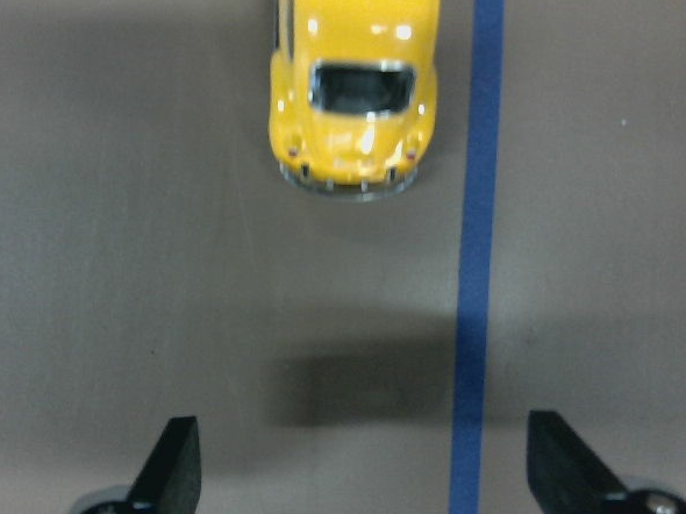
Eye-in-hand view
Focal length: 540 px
How far are the pincers' tips from the yellow car? Reply in plain English. -> Distance from the claw tips to the yellow car is estimated at 0.100m.
